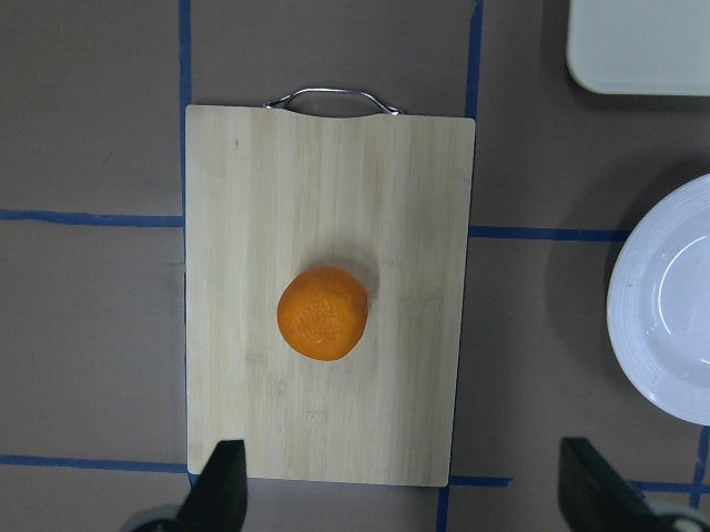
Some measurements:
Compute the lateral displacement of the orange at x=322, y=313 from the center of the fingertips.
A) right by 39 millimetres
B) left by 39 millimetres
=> B) left by 39 millimetres
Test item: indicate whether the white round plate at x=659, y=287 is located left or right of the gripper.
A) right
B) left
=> A) right
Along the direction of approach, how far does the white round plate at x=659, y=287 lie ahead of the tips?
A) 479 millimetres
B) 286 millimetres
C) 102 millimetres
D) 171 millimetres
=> B) 286 millimetres
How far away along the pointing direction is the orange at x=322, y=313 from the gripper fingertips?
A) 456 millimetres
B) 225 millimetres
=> B) 225 millimetres
